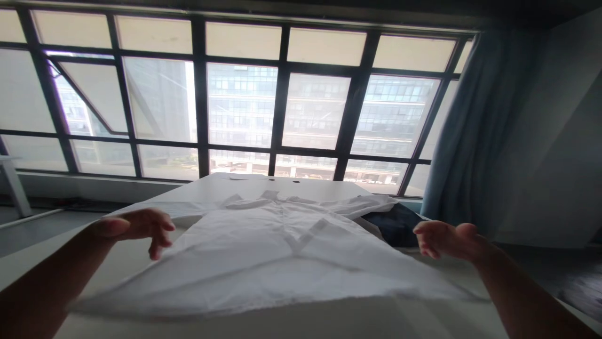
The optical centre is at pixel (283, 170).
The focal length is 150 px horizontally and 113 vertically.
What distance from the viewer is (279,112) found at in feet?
5.151

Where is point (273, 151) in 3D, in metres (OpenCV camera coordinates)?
(-0.112, -0.287, 1.689)

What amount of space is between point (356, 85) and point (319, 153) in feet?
3.394

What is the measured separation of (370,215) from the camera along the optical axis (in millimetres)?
576

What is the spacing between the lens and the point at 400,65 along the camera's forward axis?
64.74 inches

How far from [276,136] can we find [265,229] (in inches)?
58.52

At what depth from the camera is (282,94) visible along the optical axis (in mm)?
1554

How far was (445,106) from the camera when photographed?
5.670 feet

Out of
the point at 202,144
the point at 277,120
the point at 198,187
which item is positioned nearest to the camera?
the point at 198,187

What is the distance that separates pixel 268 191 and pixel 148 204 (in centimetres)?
51.6

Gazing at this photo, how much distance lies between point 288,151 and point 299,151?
0.426ft

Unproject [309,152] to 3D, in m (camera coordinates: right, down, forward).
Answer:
(0.299, -0.272, 1.680)

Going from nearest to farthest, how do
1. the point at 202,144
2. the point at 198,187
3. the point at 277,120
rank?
the point at 198,187
the point at 277,120
the point at 202,144

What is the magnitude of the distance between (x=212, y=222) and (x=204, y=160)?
169.3 cm

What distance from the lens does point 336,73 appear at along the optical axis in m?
1.562

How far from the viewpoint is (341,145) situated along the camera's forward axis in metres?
1.705

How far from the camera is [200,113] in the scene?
164.3 centimetres

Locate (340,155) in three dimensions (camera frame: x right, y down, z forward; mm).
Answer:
(642, -228, 1683)

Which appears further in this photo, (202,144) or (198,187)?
(202,144)

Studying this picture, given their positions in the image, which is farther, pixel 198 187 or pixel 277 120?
pixel 277 120

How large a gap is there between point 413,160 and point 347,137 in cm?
104.3

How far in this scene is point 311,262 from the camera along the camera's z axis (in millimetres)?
234
